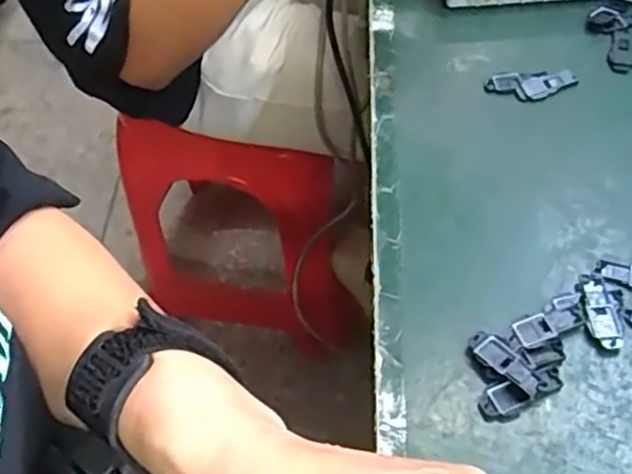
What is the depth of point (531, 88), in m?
0.440
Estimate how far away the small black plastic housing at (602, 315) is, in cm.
33.8
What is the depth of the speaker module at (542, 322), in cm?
33.4
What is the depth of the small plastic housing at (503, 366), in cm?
32.2
